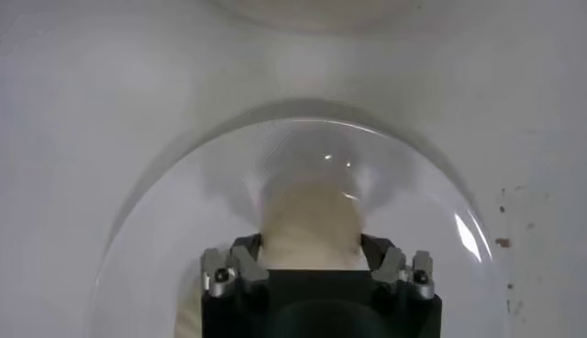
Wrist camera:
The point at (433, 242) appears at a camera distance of 25.5 cm.
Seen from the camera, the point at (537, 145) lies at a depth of 27.7 cm.
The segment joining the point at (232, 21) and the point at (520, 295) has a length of 34.6 cm.
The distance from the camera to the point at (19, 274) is 22.9 cm.
